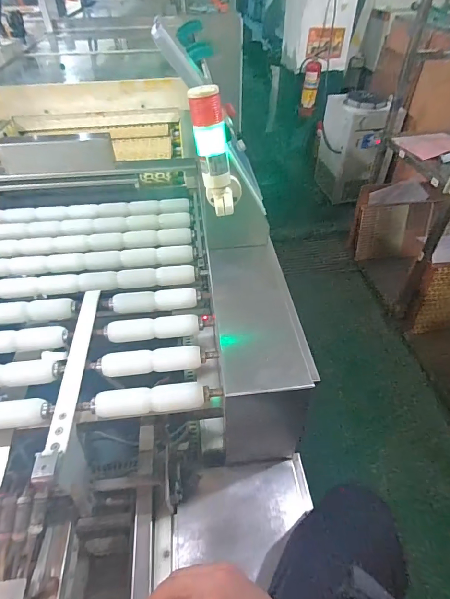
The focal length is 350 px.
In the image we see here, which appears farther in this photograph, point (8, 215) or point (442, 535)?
point (442, 535)

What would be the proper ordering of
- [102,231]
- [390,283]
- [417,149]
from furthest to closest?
[390,283] → [417,149] → [102,231]

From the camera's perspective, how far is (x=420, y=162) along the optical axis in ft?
5.094

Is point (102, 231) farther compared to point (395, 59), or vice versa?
point (395, 59)

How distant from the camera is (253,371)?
0.559m

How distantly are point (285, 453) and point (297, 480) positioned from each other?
0.183 ft

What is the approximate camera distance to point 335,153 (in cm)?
234.2

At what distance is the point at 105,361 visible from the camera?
0.642 m

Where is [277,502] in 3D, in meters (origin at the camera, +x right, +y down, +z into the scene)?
(0.098, 0.380, 0.660)

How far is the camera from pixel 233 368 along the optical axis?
56.4cm

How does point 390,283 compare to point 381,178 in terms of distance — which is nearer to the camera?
point 390,283

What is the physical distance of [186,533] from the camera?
0.628 meters

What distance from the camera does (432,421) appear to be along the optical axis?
1.437 m

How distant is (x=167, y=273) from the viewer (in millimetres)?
816

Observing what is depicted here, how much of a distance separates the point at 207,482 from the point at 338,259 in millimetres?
1877

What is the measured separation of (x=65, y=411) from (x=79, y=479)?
12.6 cm

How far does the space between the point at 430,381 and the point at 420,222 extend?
2.969ft

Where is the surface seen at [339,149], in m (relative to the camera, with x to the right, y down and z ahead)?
(0.747, -0.979, 2.308)

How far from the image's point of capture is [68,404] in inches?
23.05

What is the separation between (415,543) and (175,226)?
1.366 meters

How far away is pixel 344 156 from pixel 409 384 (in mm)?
1468

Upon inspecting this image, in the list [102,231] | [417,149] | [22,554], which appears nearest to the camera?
[22,554]

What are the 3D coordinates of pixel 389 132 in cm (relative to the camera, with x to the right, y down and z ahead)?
(77.3, -78.2, 165.6)
